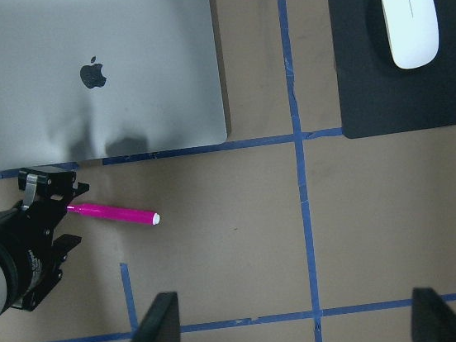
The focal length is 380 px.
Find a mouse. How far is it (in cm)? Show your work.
Pixel: (408, 5)
Edge pixels: (385, 23), (436, 14)
Size in pixels = √((436 − 385)² + (23 − 14)²) = 52 px
Real size ≈ 6.1 cm
Depth = focal length × real size / size in pixels = 380 × 6.1 / 52 = 44.6 cm
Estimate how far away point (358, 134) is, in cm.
48.6
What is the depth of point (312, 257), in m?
0.509
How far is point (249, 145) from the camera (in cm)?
48.8
